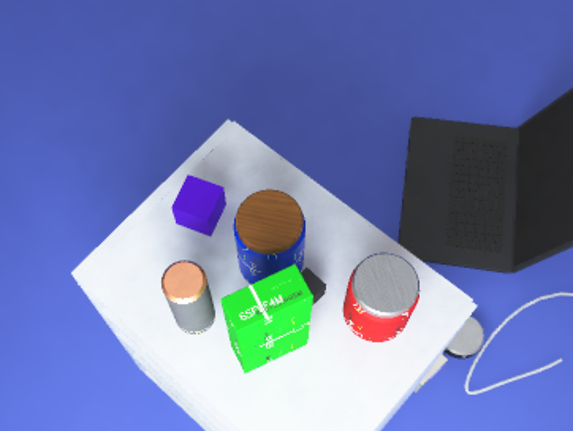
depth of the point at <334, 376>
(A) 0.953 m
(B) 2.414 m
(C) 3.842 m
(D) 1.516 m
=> A
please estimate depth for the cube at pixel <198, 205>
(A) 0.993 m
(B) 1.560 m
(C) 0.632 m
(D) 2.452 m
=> A
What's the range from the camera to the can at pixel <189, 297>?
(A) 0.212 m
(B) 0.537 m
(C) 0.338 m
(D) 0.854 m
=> D
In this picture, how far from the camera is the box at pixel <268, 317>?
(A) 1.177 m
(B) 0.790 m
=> B
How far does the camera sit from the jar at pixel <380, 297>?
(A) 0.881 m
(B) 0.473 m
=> A
